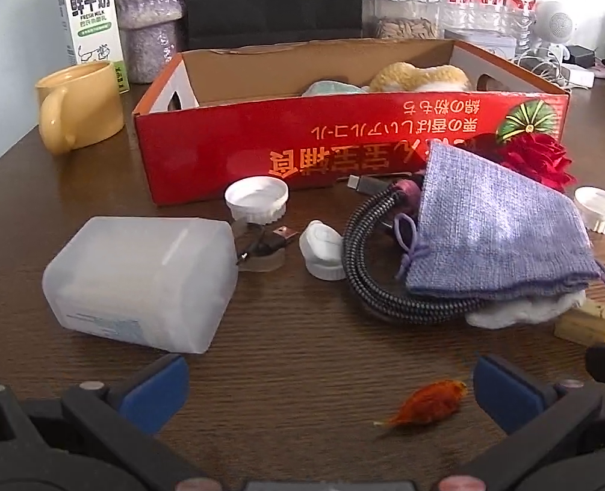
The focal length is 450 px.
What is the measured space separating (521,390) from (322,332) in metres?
0.12

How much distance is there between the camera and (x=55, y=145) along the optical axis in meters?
0.38

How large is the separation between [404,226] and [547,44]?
0.68 m

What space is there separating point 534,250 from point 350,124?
0.15 metres

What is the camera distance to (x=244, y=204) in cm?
28.0

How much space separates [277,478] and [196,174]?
212 millimetres

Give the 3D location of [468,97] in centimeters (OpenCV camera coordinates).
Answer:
(11.5, -10.5, 28.8)

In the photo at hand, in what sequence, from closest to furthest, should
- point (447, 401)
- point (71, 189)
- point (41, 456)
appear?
1. point (41, 456)
2. point (447, 401)
3. point (71, 189)

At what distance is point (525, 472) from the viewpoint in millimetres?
60

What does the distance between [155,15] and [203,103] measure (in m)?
0.22

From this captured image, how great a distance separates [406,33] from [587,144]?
32.3 cm

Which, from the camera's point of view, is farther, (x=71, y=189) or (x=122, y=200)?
(x=71, y=189)

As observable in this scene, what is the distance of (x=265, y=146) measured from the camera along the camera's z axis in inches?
11.60

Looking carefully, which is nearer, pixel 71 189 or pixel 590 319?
pixel 590 319

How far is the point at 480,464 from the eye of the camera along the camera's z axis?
6.4 cm

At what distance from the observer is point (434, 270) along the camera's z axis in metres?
0.20

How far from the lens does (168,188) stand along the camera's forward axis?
305 mm

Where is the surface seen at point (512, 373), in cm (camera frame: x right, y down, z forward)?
(5.7, 3.5, 11.0)

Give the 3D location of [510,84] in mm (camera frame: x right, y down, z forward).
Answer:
(196, -154, 376)

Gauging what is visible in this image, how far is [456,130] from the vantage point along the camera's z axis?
0.997ft

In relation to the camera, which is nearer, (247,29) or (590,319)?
(590,319)

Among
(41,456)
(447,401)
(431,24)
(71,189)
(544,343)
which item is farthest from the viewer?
(431,24)

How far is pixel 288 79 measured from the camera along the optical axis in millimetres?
487
